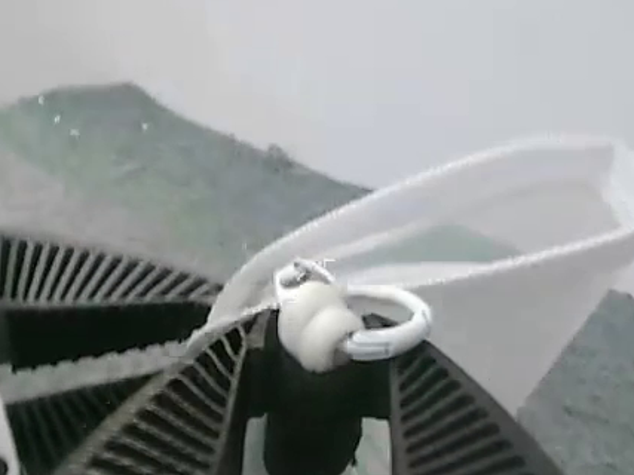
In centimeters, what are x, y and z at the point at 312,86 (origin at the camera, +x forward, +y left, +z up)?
(58.7, 0.4, 13.4)

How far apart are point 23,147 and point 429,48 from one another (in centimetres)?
35.9

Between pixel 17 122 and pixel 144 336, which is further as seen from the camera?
pixel 17 122

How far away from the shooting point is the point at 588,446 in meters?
0.345

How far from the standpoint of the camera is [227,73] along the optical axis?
0.641 meters

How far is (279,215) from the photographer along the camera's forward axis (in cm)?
52.2

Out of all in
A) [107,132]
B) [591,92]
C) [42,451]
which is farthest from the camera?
[107,132]

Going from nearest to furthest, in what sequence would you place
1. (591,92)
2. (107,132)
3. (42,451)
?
(42,451)
(591,92)
(107,132)

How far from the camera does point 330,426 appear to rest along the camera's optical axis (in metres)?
0.123

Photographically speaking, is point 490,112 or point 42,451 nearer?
point 42,451

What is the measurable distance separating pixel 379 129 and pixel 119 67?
1.103ft

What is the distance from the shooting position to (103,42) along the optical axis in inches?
29.19

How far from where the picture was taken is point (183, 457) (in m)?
0.093

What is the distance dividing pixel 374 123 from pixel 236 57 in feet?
0.517

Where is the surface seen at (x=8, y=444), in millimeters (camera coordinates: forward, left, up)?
(124, 54, -36)

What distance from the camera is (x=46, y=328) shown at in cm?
15.7

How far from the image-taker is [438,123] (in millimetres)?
526

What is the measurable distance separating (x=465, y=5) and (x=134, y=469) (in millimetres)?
450

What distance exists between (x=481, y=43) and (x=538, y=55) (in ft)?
0.139

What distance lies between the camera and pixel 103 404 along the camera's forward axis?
0.148 metres

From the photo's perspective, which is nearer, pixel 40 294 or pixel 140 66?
pixel 40 294

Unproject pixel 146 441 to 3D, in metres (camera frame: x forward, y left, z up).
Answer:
(0.094, 0.023, -0.027)

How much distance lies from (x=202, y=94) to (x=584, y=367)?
17.61 inches
